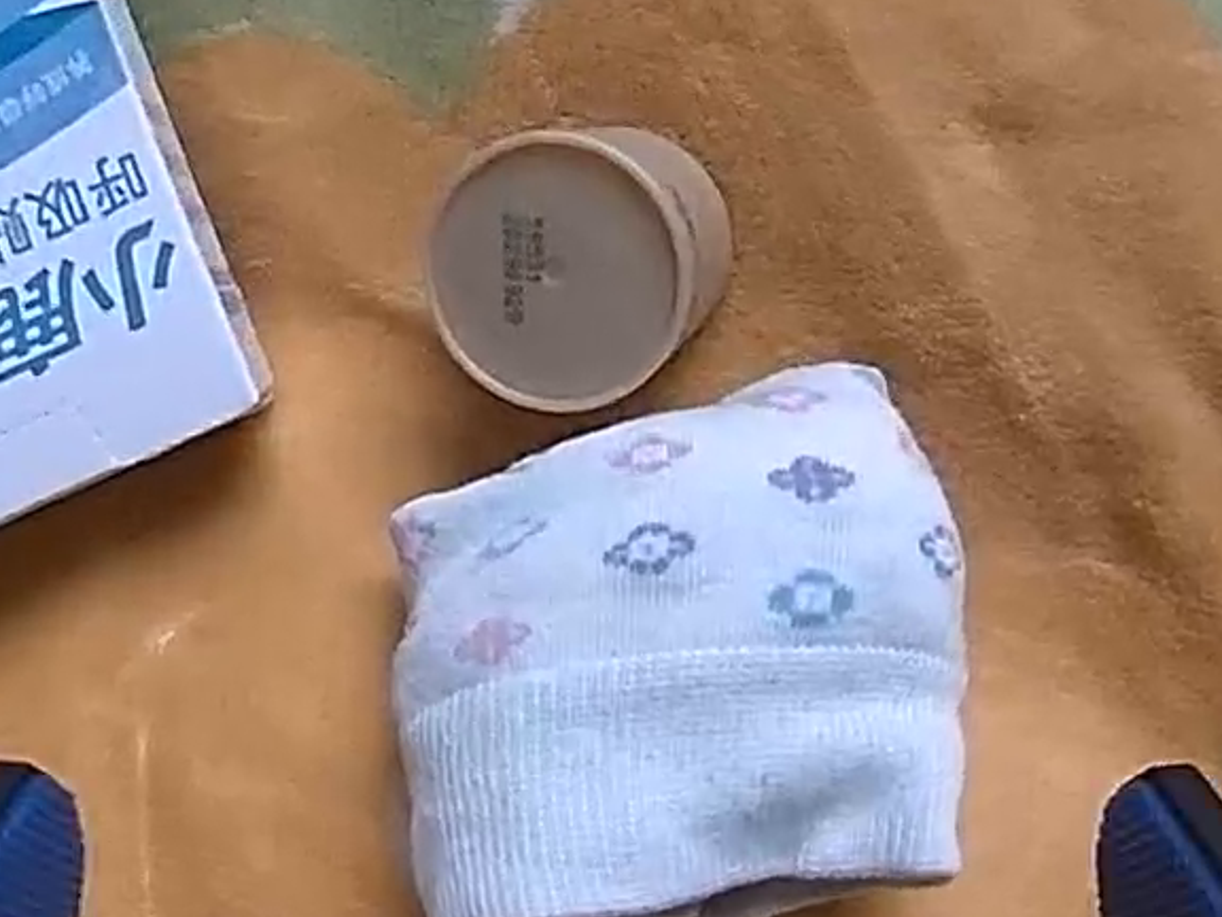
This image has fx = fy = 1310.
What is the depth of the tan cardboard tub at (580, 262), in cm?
15.1
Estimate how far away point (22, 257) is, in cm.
15.1
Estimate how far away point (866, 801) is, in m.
0.130
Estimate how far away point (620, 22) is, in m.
0.164
